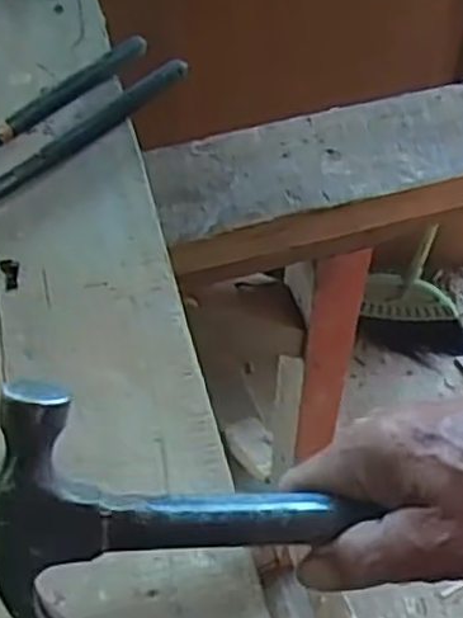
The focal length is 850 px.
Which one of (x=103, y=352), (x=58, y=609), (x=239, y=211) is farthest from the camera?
(x=239, y=211)

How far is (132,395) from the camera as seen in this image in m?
0.42

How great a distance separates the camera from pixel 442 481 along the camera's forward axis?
1.114 ft

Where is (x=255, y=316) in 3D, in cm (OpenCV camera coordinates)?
(1.8, 0.6, 63.2)

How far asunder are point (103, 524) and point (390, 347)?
117.5 cm

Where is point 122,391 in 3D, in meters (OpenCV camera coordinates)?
(-0.054, 0.041, 0.425)

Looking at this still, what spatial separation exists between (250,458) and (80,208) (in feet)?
2.38

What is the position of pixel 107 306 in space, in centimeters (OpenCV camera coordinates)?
(-6.6, -0.1, 45.5)

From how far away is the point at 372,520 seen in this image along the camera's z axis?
354mm

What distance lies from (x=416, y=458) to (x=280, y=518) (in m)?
0.06

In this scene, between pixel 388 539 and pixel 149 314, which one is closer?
pixel 388 539

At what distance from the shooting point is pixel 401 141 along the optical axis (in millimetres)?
560

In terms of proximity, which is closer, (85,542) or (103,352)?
(85,542)

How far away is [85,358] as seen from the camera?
43.4 centimetres

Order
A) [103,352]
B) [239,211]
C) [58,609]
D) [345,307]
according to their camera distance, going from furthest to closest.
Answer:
[345,307]
[239,211]
[103,352]
[58,609]

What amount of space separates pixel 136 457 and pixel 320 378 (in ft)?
1.17

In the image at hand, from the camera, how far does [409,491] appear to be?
1.135ft

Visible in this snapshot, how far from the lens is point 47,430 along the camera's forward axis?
31.1 centimetres

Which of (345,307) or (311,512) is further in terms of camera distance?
(345,307)

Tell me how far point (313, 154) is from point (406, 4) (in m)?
0.73

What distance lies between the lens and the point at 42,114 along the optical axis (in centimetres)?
52.0

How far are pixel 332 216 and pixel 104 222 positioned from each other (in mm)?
144

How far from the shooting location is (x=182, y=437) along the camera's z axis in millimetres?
411
